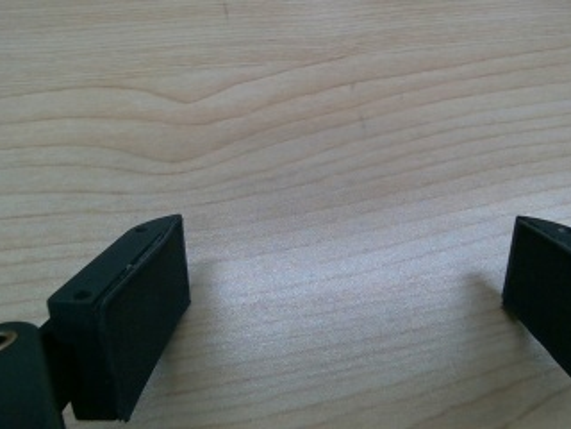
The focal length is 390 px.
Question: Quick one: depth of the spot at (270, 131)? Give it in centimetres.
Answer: 13.1

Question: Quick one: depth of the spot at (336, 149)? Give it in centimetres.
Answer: 12.6

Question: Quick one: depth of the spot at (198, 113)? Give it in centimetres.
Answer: 13.5

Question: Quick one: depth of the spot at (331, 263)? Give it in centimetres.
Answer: 10.9

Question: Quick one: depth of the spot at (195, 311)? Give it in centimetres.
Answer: 10.5

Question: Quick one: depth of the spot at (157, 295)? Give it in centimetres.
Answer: 7.7

